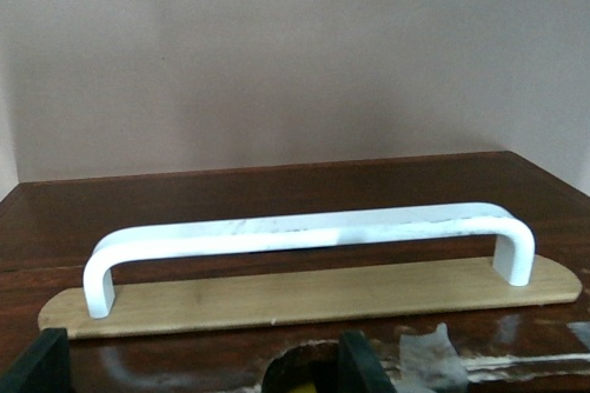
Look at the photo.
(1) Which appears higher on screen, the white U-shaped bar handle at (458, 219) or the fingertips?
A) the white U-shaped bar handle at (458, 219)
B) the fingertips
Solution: A
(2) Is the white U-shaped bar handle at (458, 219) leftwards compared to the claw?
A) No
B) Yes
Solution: A
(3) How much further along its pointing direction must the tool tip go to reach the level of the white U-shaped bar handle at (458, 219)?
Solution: 7 millimeters
